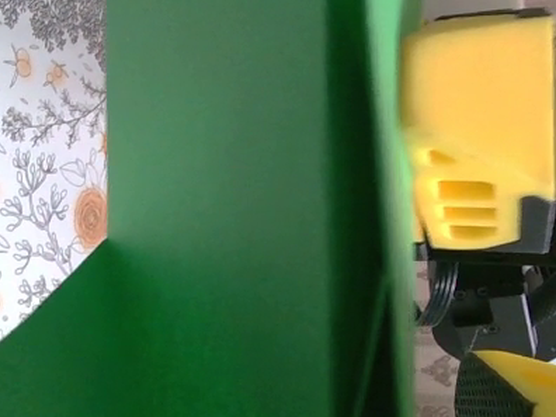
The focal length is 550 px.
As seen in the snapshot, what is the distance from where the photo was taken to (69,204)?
32.1 centimetres

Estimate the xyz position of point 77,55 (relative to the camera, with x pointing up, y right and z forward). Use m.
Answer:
(0.096, -0.125, 0.332)

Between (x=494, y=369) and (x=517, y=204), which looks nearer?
(x=494, y=369)

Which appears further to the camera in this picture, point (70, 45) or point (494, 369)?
point (70, 45)

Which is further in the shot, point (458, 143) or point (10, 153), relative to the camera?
point (10, 153)

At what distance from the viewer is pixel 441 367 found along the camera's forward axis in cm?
68.3

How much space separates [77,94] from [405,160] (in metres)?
0.286

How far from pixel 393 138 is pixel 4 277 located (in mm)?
242

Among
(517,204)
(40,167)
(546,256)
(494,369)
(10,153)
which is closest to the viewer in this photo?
(494,369)

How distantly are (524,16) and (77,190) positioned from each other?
286 millimetres

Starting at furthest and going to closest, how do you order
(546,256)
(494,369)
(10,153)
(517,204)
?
(10,153), (546,256), (517,204), (494,369)

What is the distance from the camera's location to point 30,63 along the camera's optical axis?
0.287 m

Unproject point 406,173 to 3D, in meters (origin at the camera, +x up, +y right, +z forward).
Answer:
(0.006, 0.022, 0.093)

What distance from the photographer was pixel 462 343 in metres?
0.254

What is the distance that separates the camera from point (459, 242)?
0.124 metres

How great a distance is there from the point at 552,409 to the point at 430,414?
681mm

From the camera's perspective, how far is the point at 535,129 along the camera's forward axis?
0.095 metres

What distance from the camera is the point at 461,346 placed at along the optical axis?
0.838 feet

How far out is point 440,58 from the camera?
3.40 inches

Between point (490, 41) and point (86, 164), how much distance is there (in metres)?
0.293

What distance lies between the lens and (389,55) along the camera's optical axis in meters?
0.079

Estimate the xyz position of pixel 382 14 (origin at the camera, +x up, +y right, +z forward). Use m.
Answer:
(0.027, 0.014, 0.074)
